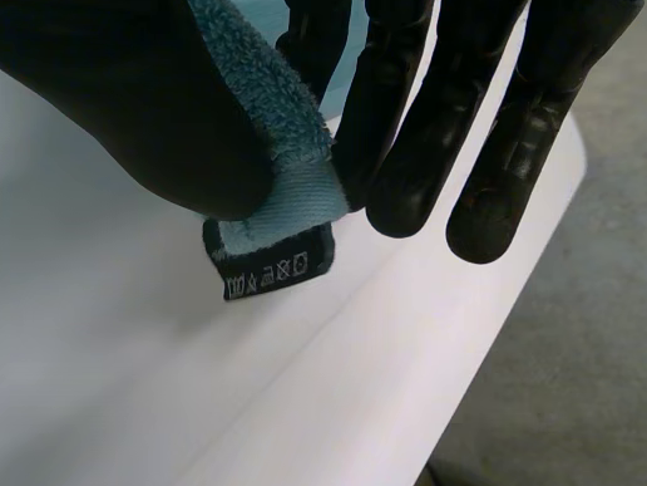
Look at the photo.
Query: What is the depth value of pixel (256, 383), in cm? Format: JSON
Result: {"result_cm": 25.1}
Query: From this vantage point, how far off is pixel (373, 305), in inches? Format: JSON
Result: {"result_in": 12.7}
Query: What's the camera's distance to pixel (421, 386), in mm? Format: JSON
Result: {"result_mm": 348}
